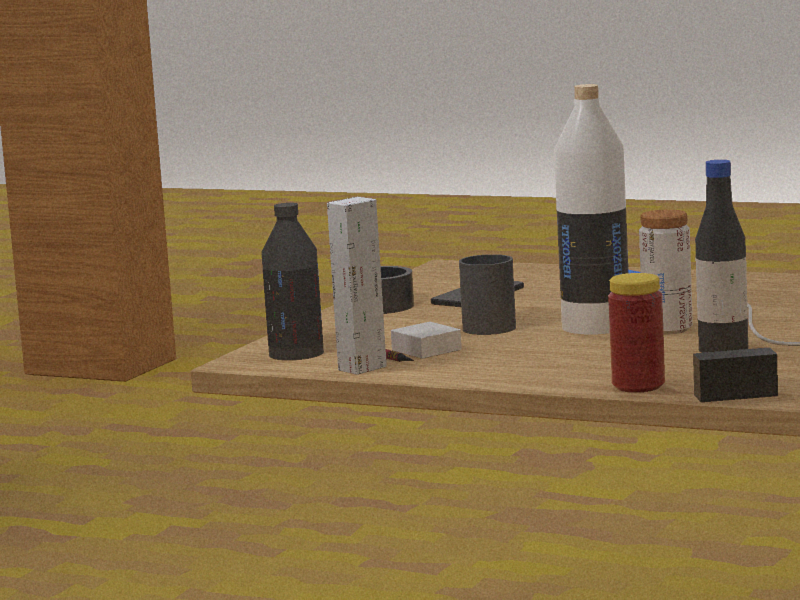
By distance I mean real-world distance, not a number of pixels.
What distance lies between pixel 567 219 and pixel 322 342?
1.133ft

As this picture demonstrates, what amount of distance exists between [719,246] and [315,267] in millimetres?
503

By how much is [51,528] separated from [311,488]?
0.540 meters

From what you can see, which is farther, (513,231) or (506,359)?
(513,231)

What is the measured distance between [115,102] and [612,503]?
1.808 m

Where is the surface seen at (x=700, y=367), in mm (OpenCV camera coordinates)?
(333, 75, 2477)

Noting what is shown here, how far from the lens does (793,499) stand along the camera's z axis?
4.350 m

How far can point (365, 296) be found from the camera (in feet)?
8.843

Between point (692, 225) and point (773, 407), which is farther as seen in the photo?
point (692, 225)

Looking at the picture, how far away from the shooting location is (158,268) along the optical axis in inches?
224.79

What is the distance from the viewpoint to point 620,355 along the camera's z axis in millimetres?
2536

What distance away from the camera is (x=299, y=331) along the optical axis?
278.7 centimetres

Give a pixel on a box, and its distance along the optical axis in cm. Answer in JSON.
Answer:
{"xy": [356, 285], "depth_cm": 268.4}

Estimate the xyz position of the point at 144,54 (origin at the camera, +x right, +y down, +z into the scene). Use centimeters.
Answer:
(-64.1, -61.6, 561.0)

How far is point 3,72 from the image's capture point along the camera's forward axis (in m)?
5.563

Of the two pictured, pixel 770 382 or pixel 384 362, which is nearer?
pixel 770 382

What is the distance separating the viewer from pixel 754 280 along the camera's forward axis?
3.094 m

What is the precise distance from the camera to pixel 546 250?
6.943m
